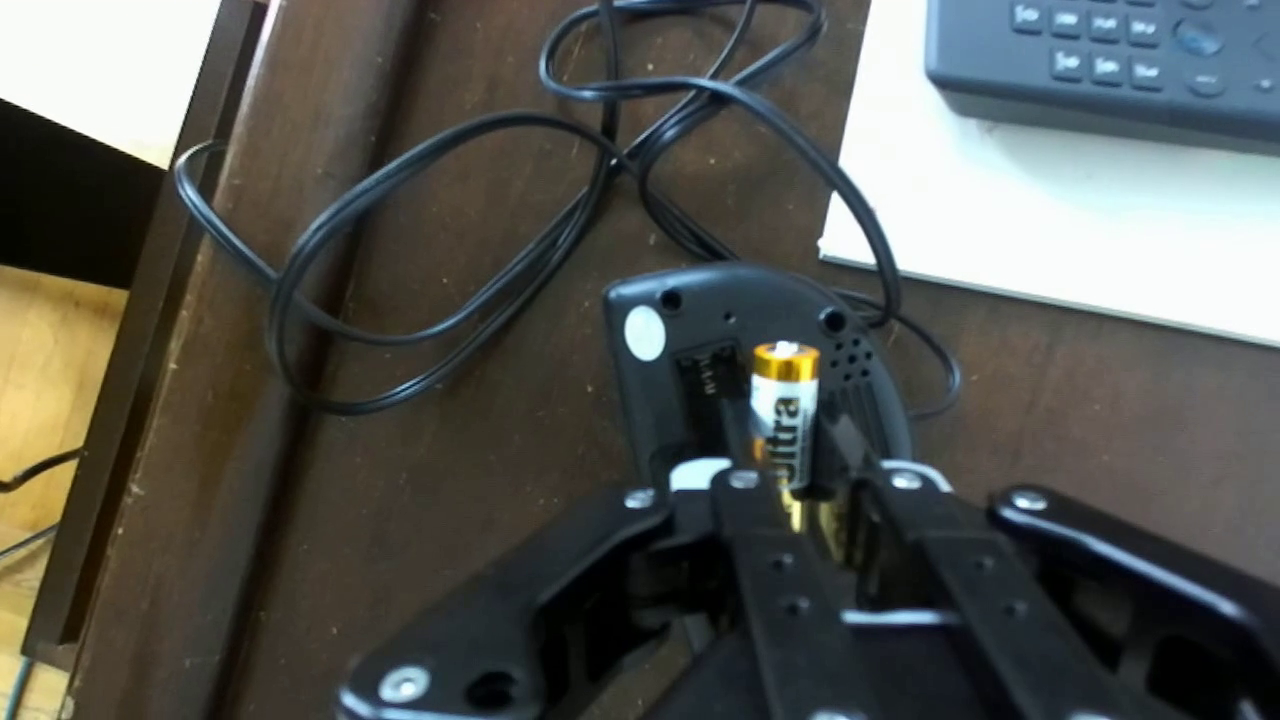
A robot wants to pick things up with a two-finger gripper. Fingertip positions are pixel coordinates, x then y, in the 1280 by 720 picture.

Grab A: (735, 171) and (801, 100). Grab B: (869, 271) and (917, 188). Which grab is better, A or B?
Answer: A

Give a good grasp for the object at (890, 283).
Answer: [[721, 163], [773, 83]]

